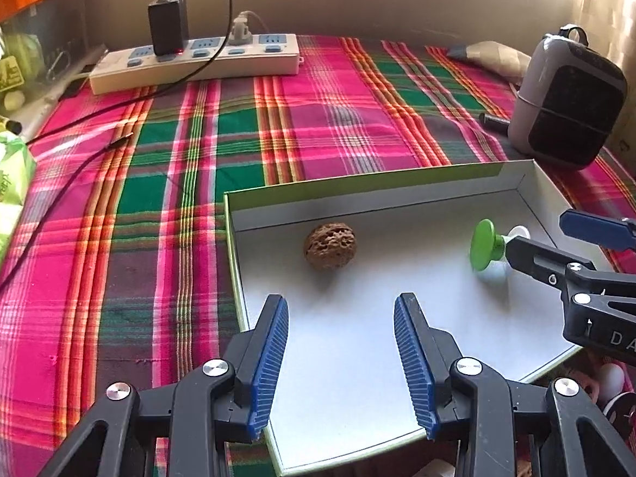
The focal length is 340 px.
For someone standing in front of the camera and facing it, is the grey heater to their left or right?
Left

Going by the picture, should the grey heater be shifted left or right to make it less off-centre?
Left

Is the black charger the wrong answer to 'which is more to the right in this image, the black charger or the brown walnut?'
Yes

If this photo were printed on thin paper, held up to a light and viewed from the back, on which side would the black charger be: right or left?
Right

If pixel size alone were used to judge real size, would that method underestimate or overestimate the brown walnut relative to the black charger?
Overestimate

